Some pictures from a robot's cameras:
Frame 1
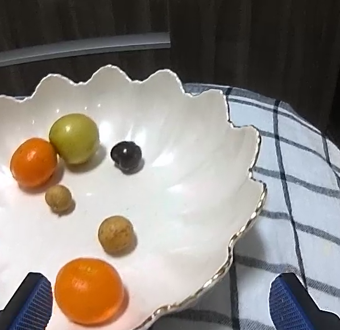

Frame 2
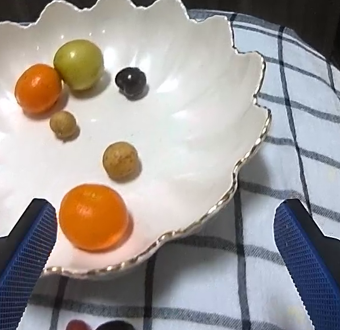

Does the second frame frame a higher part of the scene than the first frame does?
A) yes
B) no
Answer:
B) no
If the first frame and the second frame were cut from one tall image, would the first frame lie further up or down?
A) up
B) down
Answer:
A) up
